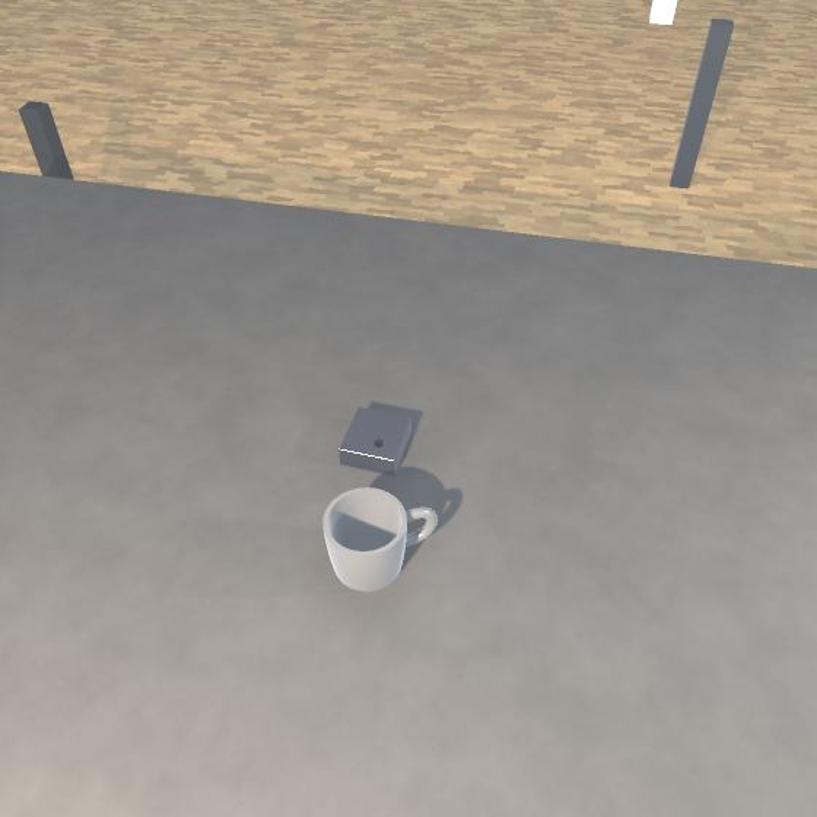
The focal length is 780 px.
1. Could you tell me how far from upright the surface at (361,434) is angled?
Roughly 90°
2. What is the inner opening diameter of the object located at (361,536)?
Roughly 7 cm
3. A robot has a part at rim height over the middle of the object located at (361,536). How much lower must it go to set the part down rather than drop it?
Roughly 6 cm
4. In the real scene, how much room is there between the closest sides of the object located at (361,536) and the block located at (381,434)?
Roughly 7 cm
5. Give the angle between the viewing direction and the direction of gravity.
Roughly 45°
